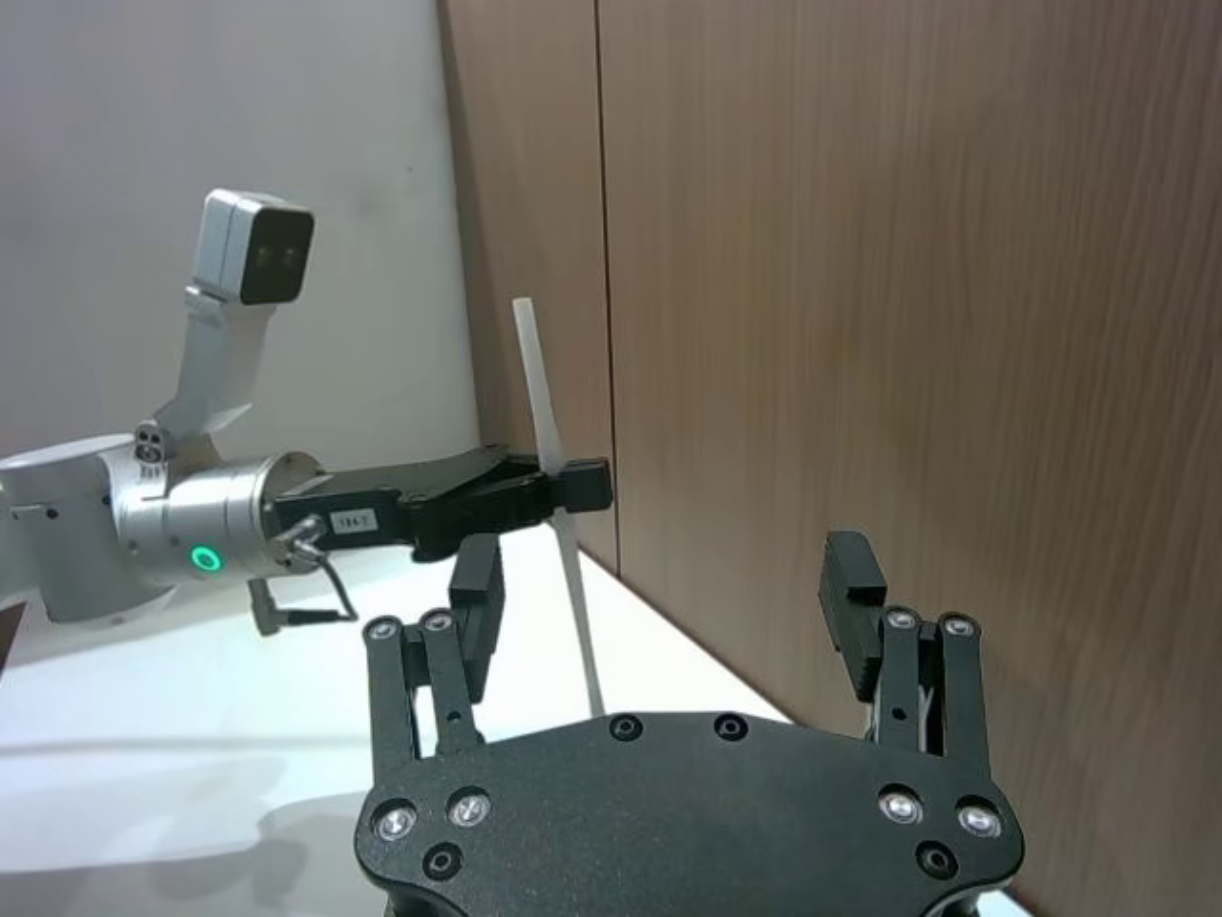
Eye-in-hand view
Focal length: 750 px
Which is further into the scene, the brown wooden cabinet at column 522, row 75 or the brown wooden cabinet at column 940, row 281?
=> The brown wooden cabinet at column 522, row 75
